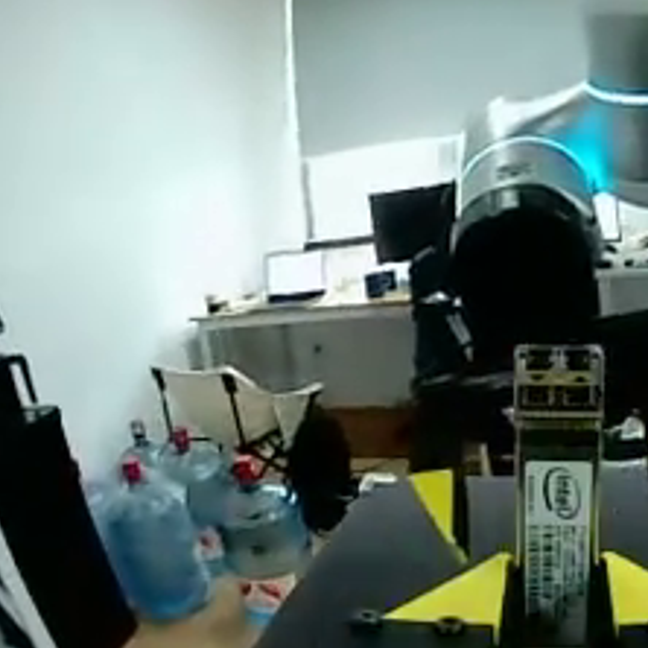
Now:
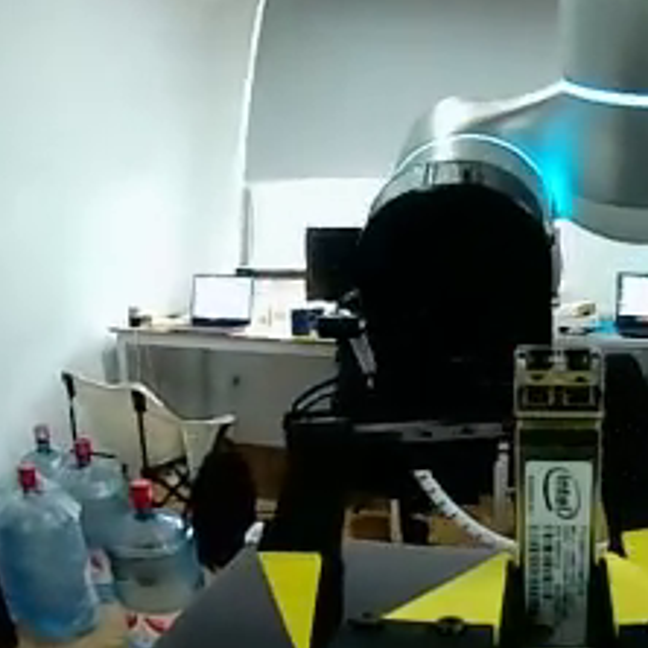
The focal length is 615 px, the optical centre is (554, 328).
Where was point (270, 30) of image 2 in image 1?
[302, 11]
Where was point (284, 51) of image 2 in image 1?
[320, 28]
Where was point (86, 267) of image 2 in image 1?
[158, 265]
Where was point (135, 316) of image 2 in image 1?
[213, 303]
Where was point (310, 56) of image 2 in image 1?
[347, 30]
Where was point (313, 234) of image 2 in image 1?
[376, 200]
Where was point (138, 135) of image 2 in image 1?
[190, 133]
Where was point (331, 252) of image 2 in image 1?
[396, 215]
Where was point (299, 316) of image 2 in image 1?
[372, 280]
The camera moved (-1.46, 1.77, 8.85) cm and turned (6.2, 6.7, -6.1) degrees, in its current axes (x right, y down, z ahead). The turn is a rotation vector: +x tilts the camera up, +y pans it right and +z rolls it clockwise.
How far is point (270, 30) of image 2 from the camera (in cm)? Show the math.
Same point in image 1: (302, 11)
Lens distortion: too large to triangulate
Depth by eye ≈ 278.4 cm
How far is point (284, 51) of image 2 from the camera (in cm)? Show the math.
Same point in image 1: (320, 28)
Lens distortion: too large to triangulate
Depth by eye ≈ 279.8 cm
